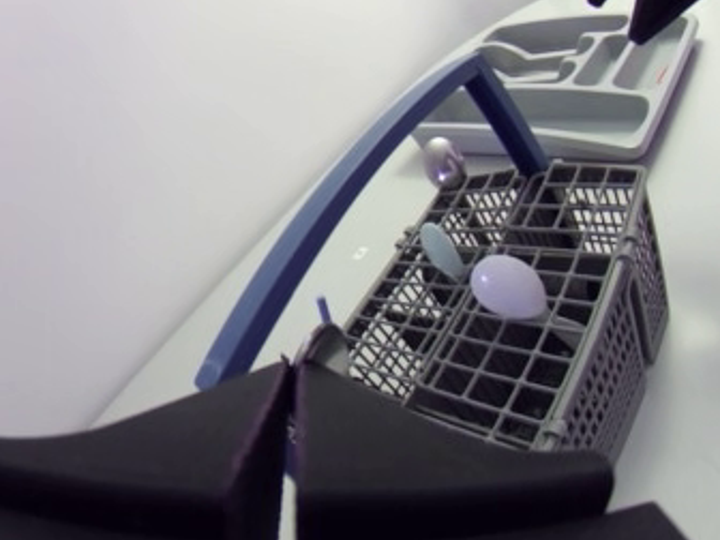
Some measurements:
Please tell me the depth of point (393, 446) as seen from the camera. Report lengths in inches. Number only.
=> 2.2
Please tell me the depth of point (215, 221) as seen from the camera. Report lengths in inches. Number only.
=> 29.4
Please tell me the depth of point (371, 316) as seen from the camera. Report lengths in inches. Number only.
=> 11.4
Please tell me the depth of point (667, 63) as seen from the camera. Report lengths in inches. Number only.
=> 17.9
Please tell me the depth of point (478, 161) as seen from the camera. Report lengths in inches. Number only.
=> 22.2
